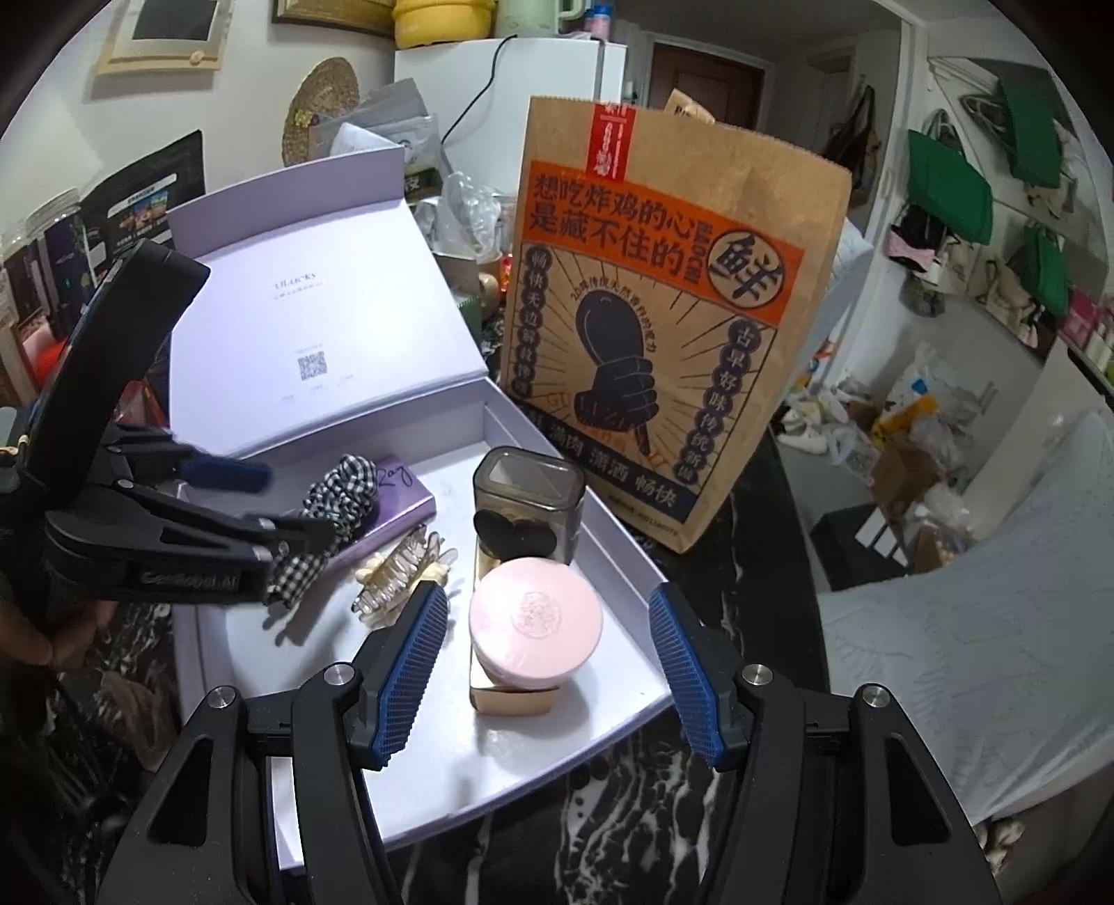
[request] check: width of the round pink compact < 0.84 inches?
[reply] no
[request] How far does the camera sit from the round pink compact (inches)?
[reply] approximately 5.9 inches
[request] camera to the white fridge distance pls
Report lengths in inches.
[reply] approximately 28.8 inches
